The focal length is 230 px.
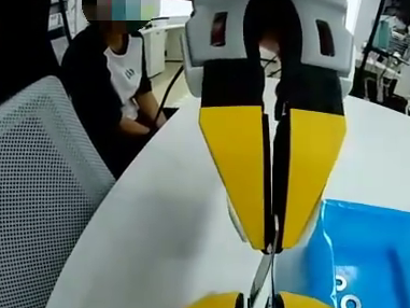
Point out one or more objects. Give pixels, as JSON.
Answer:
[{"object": "thin silver metal tweezers", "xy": [263, 277]}]

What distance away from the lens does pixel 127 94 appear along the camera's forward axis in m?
0.738

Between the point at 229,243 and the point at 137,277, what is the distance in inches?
3.48

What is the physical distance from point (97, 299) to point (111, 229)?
73mm

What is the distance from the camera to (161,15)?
387.4 cm

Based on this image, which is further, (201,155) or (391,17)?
(391,17)

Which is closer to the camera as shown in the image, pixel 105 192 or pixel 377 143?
pixel 105 192

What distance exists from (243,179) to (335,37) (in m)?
0.077

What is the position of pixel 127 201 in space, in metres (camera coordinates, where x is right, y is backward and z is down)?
(-0.087, -0.239, 0.048)

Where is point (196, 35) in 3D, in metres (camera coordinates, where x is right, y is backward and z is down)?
(-0.006, -0.089, -0.051)

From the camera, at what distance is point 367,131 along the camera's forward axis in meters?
0.377

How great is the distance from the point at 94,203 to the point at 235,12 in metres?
0.247

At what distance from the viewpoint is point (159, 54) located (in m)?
3.146

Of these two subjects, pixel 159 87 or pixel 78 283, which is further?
pixel 159 87

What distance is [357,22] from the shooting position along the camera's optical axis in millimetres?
2790

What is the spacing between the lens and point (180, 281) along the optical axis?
16.3 cm

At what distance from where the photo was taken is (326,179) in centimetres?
6.5

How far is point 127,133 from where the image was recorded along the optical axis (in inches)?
28.31
